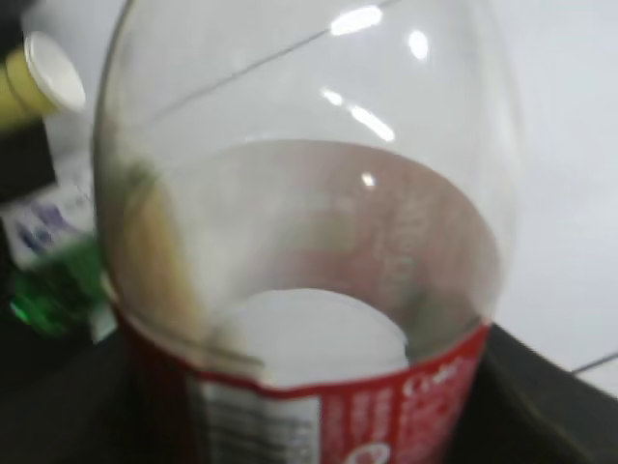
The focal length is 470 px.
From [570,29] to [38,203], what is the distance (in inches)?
20.95

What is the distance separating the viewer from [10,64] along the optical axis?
0.459 metres

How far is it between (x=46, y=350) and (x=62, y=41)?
0.404 meters

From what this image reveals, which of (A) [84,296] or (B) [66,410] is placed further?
(A) [84,296]

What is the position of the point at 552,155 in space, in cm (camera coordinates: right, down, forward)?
(22.3, -5.5, 44.1)

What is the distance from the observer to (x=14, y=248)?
438mm

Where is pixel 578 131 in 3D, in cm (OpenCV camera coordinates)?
(24.7, -7.6, 44.2)

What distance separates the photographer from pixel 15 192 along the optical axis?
48.1 centimetres

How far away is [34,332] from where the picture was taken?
415mm

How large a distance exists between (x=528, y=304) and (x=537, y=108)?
18.3cm

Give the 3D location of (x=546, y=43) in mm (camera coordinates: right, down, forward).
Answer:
(224, -163, 457)

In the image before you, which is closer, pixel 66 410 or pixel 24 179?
pixel 66 410

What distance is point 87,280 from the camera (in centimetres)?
42.2

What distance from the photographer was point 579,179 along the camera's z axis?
1.425 feet

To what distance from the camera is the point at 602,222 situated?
42.5 centimetres

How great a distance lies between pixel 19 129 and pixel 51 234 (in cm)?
16.5

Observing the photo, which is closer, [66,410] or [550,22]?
[66,410]

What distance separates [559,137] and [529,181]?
49 millimetres

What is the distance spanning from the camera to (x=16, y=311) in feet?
1.344

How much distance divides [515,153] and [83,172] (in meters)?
0.409

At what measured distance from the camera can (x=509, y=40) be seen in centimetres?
46.1
